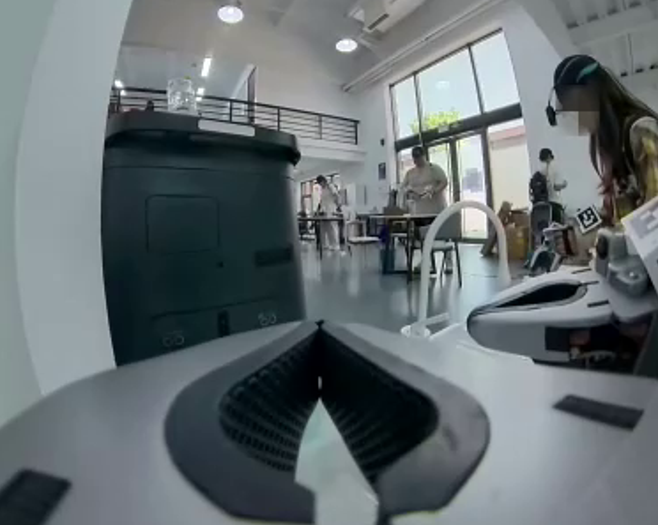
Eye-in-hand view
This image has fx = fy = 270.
Operator: What's the depth to the spot at pixel (374, 170)?
Robot: approximately 6.07 m
Operator: Tell me which of the spot at pixel (119, 13) and the spot at pixel (121, 320) is more distant from the lens.
Robot: the spot at pixel (121, 320)
Operator: Could you figure out which of the spot at pixel (416, 15) and the spot at pixel (450, 289) is farther away?
Robot: the spot at pixel (416, 15)
Operator: Say whether the spot at pixel (108, 69) is located less than 0.51 m from the camera that shot this. (yes/no)
Robot: yes
Operator: Depth of the spot at pixel (344, 287) from the viewer?
Robot: approximately 2.89 m
Operator: Could you tell me how far apart the spot at pixel (450, 289) and the spot at pixel (344, 287) really are?
Robot: approximately 1.08 m
